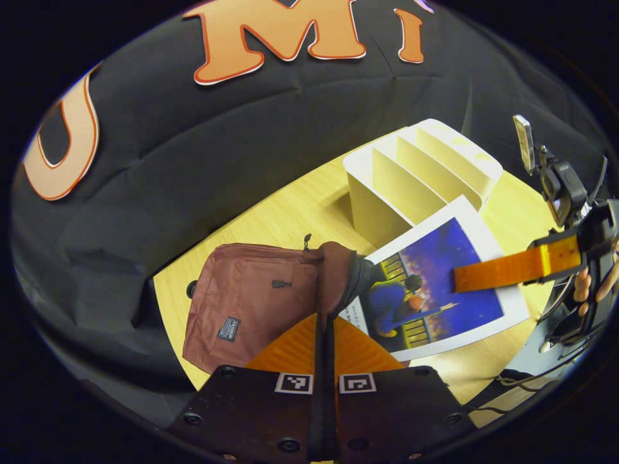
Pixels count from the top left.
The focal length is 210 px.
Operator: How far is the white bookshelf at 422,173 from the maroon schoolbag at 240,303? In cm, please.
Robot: 47.0
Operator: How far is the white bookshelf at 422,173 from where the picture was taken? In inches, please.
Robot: 15.5
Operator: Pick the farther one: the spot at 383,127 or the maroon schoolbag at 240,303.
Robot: spot at 383,127
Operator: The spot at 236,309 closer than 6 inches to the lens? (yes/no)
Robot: no
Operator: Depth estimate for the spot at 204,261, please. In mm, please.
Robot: 490
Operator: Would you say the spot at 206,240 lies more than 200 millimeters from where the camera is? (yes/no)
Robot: yes
